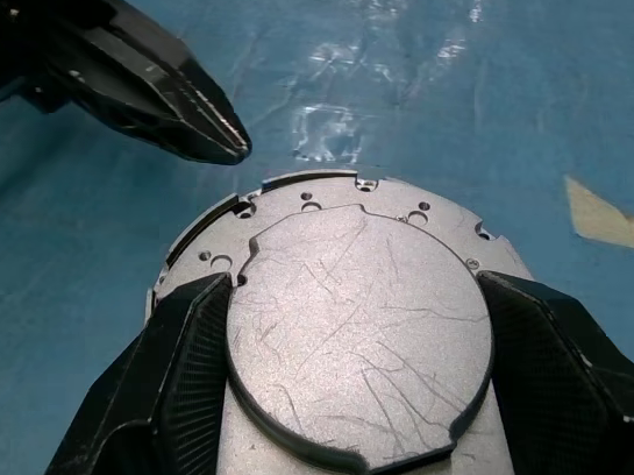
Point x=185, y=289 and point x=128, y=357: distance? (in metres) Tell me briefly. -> Point x=128, y=357 lies at a distance from point x=185, y=289 of about 0.020 metres.
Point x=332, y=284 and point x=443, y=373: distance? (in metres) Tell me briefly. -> Point x=443, y=373 lies at a distance from point x=332, y=284 of about 0.027 metres.
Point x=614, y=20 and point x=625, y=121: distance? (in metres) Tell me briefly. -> Point x=625, y=121 lies at a distance from point x=614, y=20 of about 0.081 metres.
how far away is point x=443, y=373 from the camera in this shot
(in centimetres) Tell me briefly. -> Relative to the camera, point x=443, y=373 sits at a depth of 8.0 centimetres.
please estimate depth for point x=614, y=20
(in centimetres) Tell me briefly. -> The distance between the lens and point x=614, y=20 is 24.8 centimetres.
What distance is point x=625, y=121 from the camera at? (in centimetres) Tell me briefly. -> Point x=625, y=121 is at a depth of 20.5 centimetres.
